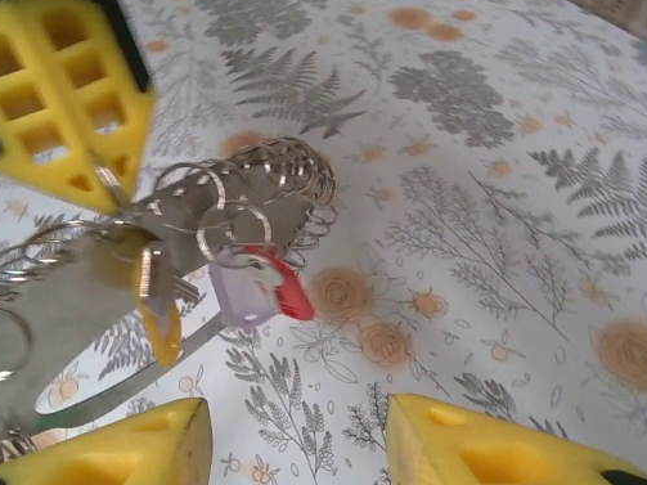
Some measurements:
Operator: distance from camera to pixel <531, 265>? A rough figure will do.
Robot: About 33 cm.
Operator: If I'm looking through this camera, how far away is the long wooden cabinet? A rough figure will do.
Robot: Not in this picture.
